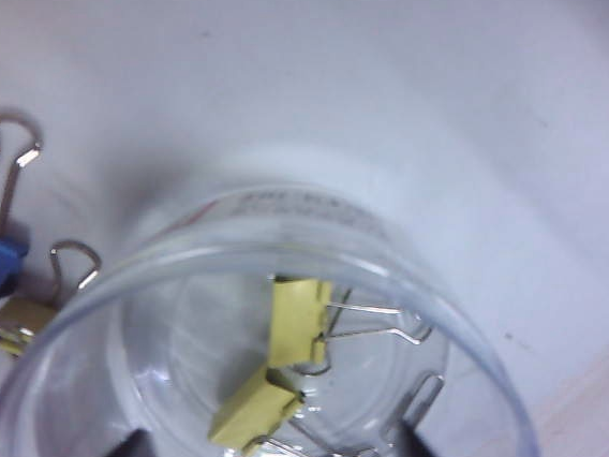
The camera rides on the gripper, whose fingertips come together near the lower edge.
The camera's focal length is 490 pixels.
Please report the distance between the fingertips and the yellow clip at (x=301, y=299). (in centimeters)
4.5 centimetres

